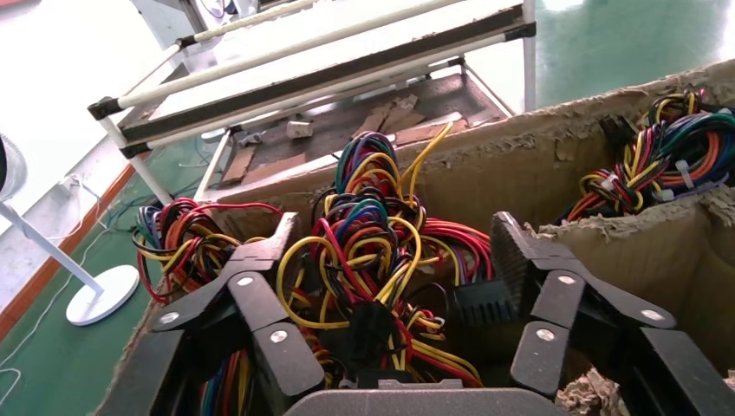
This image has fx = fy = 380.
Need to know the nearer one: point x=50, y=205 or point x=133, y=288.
Point x=133, y=288 is closer.
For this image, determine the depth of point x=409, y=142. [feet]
Looks like 4.1 feet.
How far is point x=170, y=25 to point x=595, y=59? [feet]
Around 8.2 feet, point to point.
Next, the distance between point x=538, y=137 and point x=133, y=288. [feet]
The distance is about 7.2 feet.
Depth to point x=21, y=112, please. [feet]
The camera is 7.5 feet from point x=21, y=112.
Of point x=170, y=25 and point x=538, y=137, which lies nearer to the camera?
The nearer one is point x=538, y=137.
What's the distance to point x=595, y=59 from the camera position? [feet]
It's 7.5 feet away.
